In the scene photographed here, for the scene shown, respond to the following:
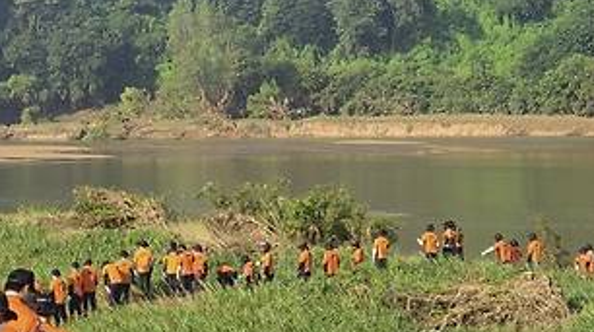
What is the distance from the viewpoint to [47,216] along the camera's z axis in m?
33.4

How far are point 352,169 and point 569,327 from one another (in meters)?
46.1

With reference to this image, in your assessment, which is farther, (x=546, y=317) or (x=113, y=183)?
(x=113, y=183)

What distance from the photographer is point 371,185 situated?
5390cm

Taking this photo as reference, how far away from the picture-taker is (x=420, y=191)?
50.7 m

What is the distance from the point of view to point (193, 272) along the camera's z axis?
73.1ft

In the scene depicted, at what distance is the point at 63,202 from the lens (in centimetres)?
4803

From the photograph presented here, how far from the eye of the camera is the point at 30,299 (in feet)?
30.7

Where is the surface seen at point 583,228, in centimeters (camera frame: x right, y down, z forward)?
(908, 195, 3816)

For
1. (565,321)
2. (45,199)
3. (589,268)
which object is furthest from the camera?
(45,199)

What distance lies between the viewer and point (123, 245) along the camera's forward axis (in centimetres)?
2785

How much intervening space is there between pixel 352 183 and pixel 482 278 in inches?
1349

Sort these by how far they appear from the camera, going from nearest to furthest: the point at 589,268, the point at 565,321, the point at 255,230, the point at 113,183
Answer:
the point at 565,321 → the point at 589,268 → the point at 255,230 → the point at 113,183

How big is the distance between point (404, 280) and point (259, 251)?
690 cm

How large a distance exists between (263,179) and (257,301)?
39571mm

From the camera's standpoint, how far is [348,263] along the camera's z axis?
24550 mm

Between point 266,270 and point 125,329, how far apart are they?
456 centimetres

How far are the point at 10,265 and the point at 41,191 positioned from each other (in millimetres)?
28788

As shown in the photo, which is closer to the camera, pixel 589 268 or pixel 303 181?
pixel 589 268

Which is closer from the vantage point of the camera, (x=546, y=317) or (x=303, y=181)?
(x=546, y=317)

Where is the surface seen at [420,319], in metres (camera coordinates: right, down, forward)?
(1.92, 2.40, 18.71)

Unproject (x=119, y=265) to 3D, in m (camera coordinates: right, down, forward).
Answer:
(-3.30, 1.84, 21.56)

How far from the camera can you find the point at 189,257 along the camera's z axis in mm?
22251
